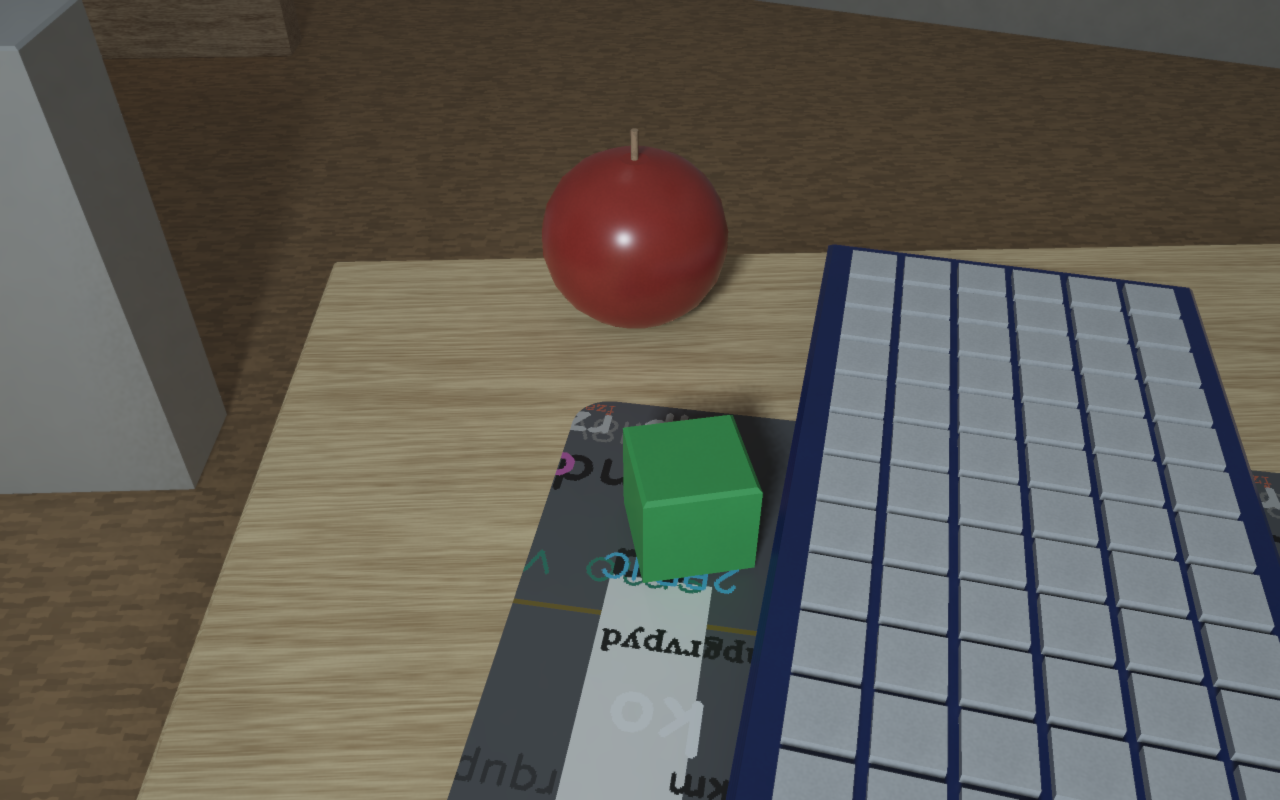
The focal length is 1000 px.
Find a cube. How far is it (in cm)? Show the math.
Position in the image: (690, 498)
Opposite edges: (682, 421), (703, 574)
Span in pixels = sqrt((703 - 682)^2 + (574 - 421)^2) = 154 px
Actual span ≈ 4.2 cm
Distance from the camera = focal length * actual span / span in pixels = 1000 * 4.2 / 154 = 27.3 cm
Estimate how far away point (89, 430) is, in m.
1.39
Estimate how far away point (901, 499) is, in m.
0.27
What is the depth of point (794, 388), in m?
0.34
